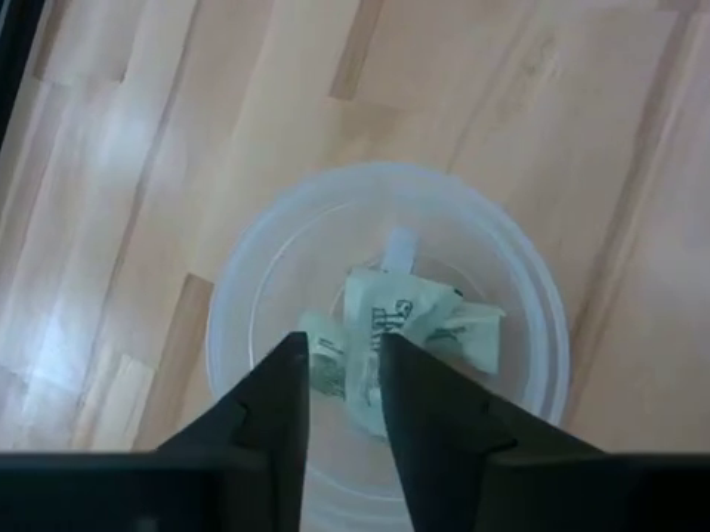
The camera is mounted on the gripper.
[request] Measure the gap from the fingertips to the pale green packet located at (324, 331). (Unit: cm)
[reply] 6.6 cm
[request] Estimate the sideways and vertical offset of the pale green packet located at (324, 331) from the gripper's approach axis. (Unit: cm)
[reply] Left by 0.2 cm; down by 2.6 cm
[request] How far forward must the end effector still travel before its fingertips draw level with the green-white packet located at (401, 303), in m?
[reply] 0.052 m
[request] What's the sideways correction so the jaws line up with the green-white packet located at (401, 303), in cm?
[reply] Right by 2.4 cm
